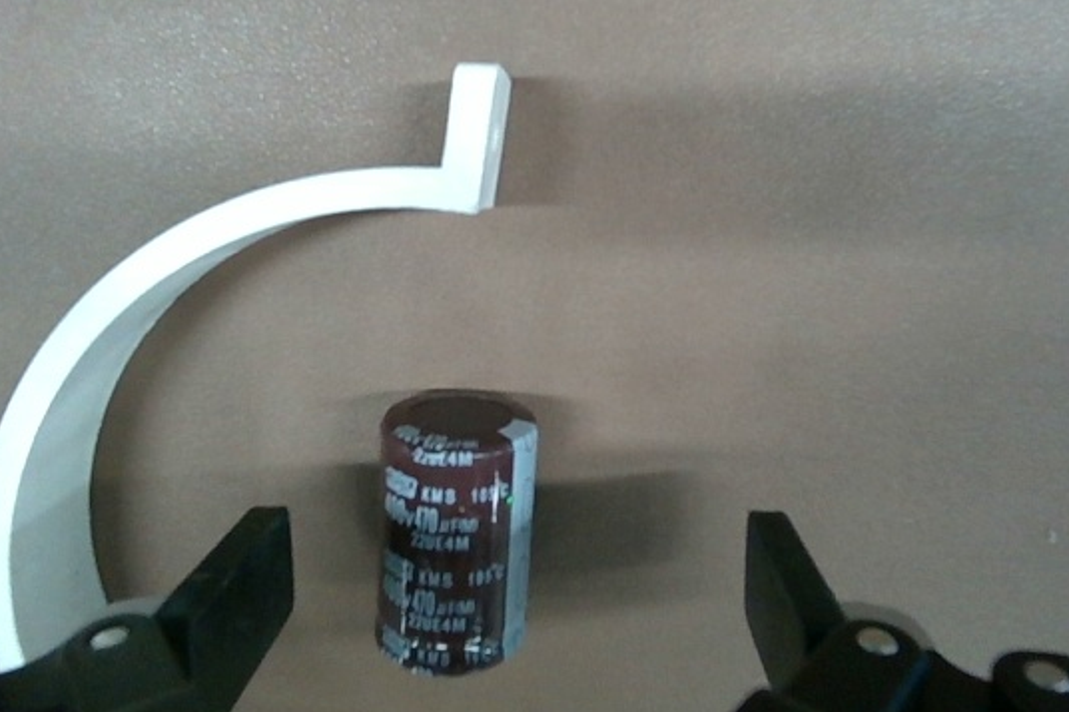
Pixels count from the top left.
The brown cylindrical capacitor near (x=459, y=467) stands 3 cm high.
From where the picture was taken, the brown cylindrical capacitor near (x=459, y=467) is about 14 cm away.
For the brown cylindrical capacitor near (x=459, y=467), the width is 3 cm.
